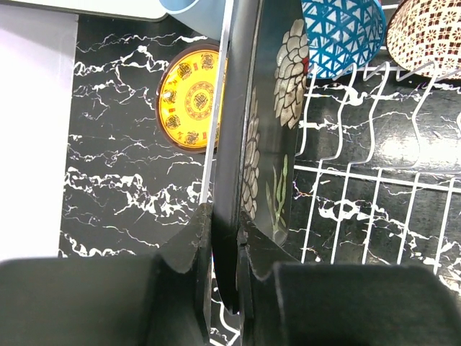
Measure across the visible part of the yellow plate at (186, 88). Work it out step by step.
Actual size ≈ 13.9 cm
Edges: (179, 146), (191, 49)
Size in the image = √((191 - 179)² + (146 - 49)²) = 98 px
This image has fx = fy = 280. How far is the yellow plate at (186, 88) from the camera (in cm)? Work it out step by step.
Distance = focal length · actual size / size in the image = 280 · 13.9 / 98 = 39.7 cm
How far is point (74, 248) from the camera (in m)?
0.544
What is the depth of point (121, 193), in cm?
48.4
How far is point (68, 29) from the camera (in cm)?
53.6
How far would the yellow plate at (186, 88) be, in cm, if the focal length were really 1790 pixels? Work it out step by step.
Distance = focal length · actual size / size in the image = 1790 · 13.9 / 98 = 253.9 cm
